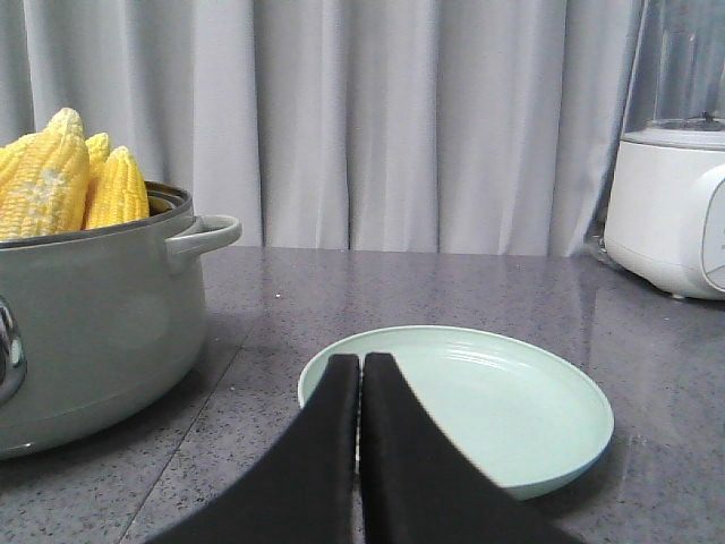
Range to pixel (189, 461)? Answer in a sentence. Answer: From the lens, pixel (189, 461) is about 337 mm away.
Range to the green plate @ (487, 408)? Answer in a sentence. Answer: From the lens, the green plate @ (487, 408) is about 387 mm away.
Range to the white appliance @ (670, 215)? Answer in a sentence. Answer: From the lens, the white appliance @ (670, 215) is about 601 mm away.
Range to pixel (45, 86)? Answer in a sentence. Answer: From the lens, pixel (45, 86) is about 761 mm away.
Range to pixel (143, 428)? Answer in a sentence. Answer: From the lens, pixel (143, 428) is about 368 mm away.
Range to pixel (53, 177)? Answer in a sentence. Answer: From the lens, pixel (53, 177) is about 385 mm away.
